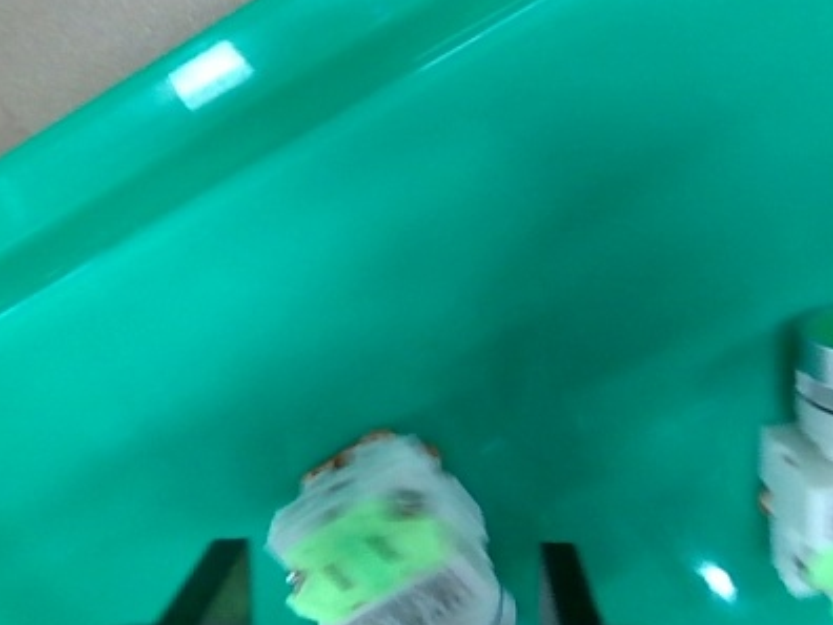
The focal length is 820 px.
| green-capped button pixel | (398, 583) |
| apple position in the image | no apple in this image |
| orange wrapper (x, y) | not in view |
